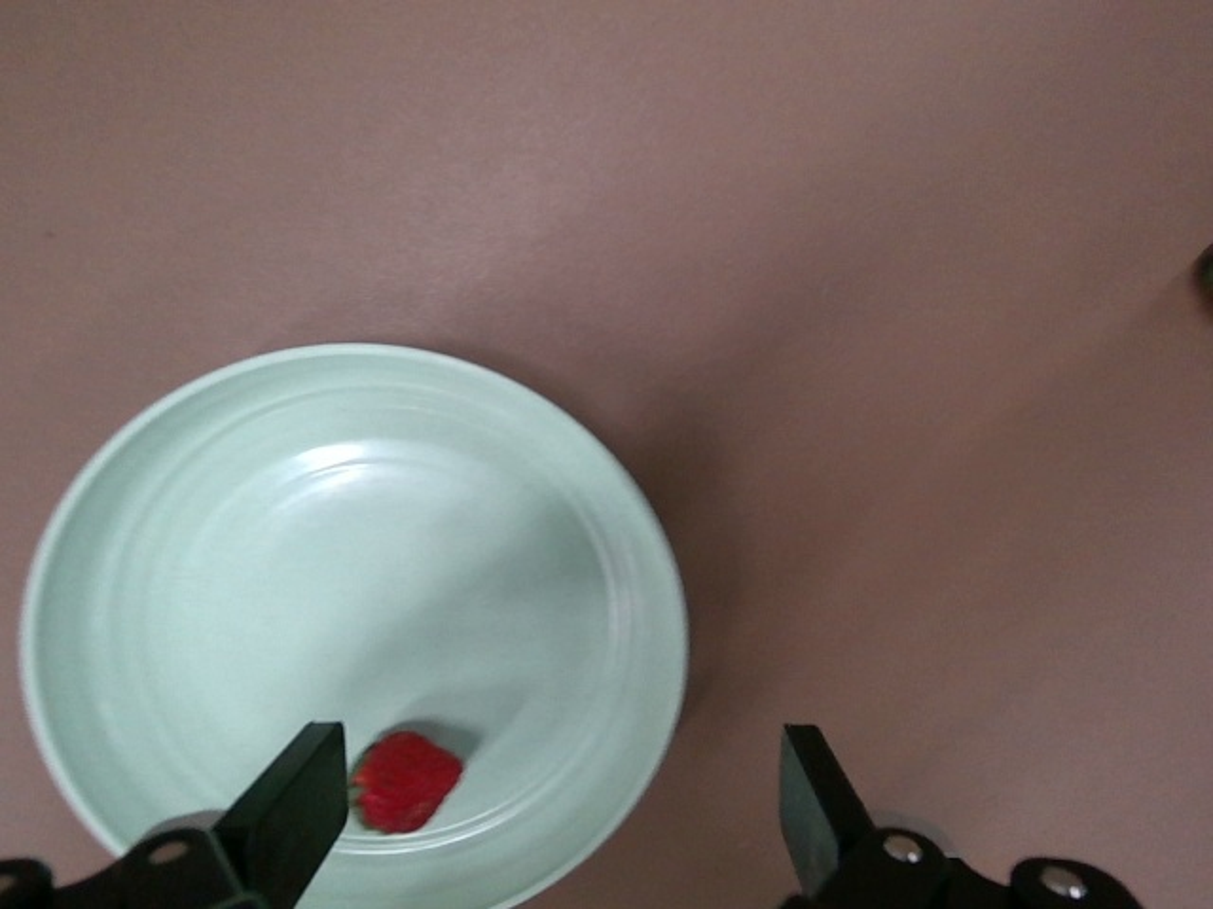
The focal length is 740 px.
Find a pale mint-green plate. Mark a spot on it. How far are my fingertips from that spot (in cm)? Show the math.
Where the fingertips would meet: pixel (566, 740), depth ≈ 16.4 cm
Pale mint-green plate: pixel (340, 548), depth ≈ 24.0 cm
Forward = object depth − fingertip depth = 24.0 − 16.4 = 7.6 cm
Right of the fingertips ≈ -7.9 cm
Down from the fingertips ≈ -3.4 cm
Straight-line distance = √(forward² + right² + down²) = √(7.6² + (-7.9)² + (-3.4)²) = 11.5 cm
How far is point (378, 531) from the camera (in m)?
0.24
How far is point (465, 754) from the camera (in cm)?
25.5
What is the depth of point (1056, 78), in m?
0.25
